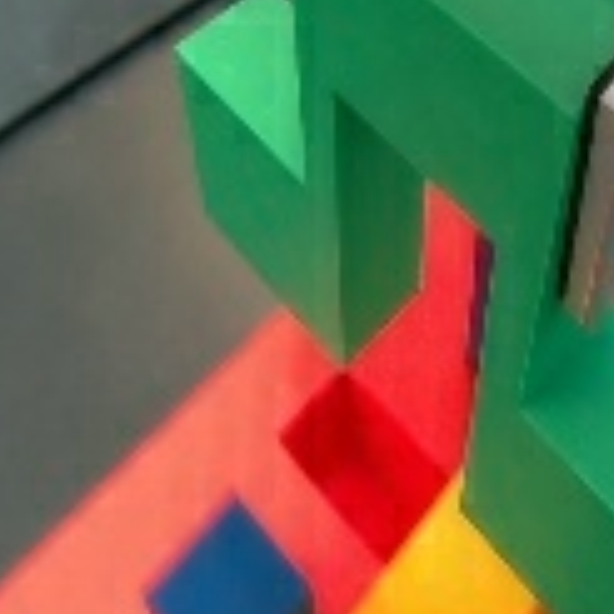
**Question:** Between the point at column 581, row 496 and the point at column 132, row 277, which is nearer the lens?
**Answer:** the point at column 581, row 496

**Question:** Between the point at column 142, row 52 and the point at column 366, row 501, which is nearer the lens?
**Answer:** the point at column 366, row 501

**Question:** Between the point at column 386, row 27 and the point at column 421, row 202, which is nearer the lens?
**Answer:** the point at column 386, row 27

